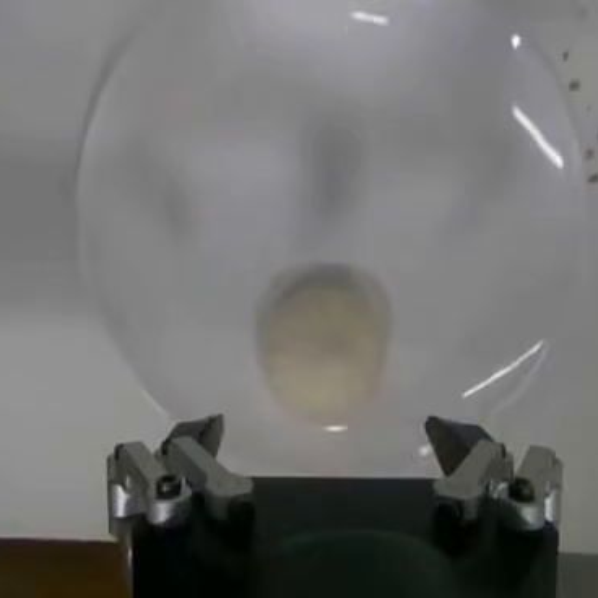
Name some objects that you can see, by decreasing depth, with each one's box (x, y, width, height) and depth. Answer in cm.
clear glass bowl: [76, 0, 511, 476], 34.3 cm
beige round food: [260, 268, 128, 156], 34.3 cm

